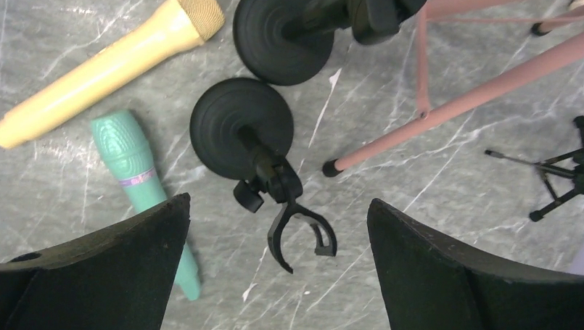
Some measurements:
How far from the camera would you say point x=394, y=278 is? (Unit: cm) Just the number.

11.0

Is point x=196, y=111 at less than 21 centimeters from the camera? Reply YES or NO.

NO

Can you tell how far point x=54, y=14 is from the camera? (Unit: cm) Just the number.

28.1

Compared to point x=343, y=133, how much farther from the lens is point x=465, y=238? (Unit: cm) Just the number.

11.1

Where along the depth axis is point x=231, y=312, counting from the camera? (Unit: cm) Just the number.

42.3

